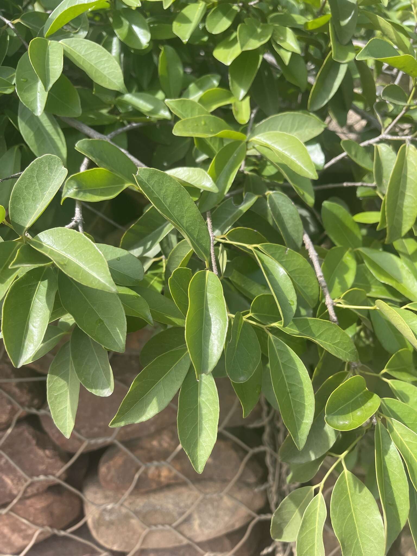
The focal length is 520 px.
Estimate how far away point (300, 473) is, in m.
0.369
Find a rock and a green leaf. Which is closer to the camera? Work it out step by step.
Rock: pixel (168, 513), depth ~ 55.0 cm
Green leaf: pixel (390, 484), depth ~ 30.9 cm
Comparison: 30.9 < 55.0
Closer: green leaf
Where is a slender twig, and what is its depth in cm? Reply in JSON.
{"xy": [320, 276], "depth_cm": 34.3}
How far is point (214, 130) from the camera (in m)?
0.345
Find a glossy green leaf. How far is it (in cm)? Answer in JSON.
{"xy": [291, 389], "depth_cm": 30.4}
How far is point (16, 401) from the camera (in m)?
0.501
